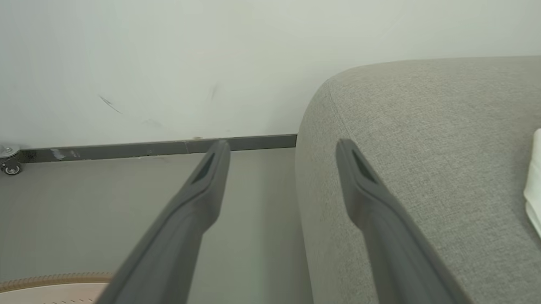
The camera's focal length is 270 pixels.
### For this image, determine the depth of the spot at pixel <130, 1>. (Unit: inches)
20.3 in.

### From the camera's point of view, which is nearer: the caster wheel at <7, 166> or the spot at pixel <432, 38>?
The spot at pixel <432, 38>.

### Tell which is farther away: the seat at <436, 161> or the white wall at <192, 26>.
The white wall.

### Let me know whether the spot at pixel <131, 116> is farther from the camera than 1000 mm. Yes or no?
No.

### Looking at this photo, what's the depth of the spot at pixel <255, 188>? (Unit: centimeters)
67.3 cm.

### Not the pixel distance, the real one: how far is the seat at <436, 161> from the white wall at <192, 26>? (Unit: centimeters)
52.3 cm.

